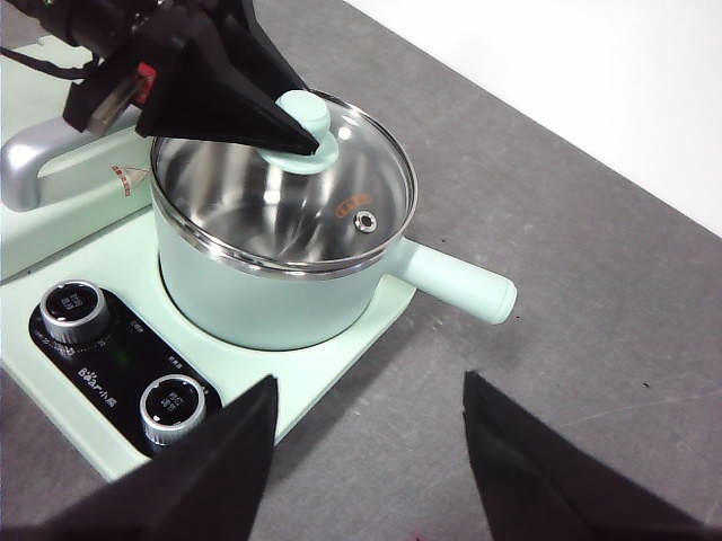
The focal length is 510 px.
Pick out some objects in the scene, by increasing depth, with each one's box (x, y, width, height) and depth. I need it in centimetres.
- mint green cooking pot: [151, 91, 366, 260]; 31.8 cm
- mint green electric stove: [0, 59, 415, 420]; 33.8 cm

